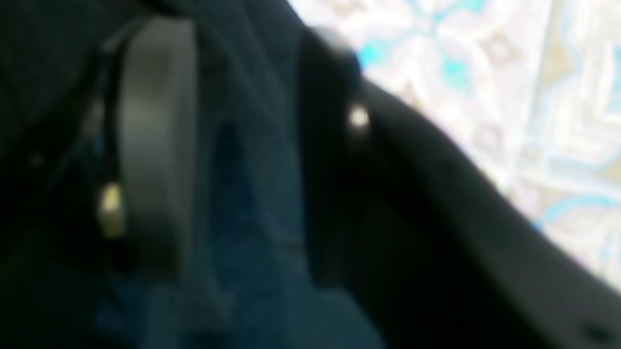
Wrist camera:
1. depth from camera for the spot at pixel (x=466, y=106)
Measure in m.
0.226 m or so.
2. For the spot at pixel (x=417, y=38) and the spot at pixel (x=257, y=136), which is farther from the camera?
I'd go with the spot at pixel (x=417, y=38).
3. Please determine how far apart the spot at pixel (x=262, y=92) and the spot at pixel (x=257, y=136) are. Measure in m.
They're about 0.013 m apart.
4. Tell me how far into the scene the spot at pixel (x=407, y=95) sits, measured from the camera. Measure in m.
0.219 m, roughly.
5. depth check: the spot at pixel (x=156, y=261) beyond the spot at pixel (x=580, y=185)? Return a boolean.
False
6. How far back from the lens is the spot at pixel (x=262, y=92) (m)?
Estimated at 0.182 m.
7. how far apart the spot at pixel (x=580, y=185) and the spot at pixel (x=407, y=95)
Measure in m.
I get 0.073 m.
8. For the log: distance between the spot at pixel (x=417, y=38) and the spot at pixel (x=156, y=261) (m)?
Around 0.152 m.
